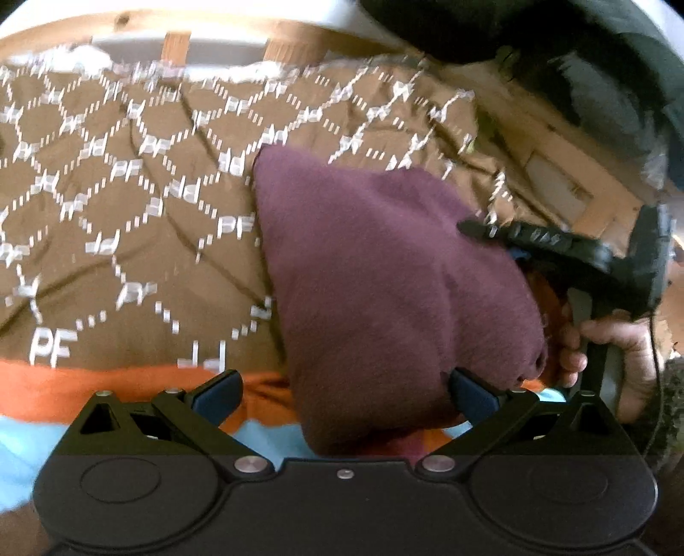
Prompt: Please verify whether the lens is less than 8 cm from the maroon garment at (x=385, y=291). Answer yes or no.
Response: No.

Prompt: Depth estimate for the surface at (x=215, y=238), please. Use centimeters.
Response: Approximately 23.4 cm.

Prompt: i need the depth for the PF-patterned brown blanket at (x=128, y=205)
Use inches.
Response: Approximately 8.6 in.

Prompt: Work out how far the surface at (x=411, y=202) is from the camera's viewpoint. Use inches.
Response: Approximately 9.3 in.

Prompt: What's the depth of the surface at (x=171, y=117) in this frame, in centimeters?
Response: Approximately 28.2 cm.

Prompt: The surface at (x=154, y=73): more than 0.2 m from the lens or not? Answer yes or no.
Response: Yes.

